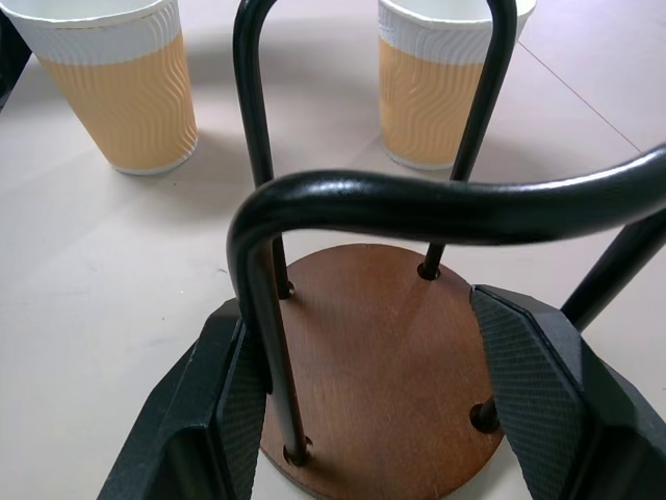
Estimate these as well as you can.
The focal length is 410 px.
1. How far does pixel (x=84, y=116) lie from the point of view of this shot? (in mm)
It's 205 mm away.
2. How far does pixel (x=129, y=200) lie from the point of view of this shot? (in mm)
It's 222 mm away.
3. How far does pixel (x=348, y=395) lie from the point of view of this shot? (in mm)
It's 146 mm away.
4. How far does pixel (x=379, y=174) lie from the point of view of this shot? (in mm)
It's 48 mm away.
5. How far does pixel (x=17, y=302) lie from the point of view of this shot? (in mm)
It's 178 mm away.
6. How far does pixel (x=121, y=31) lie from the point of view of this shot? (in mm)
It's 175 mm away.
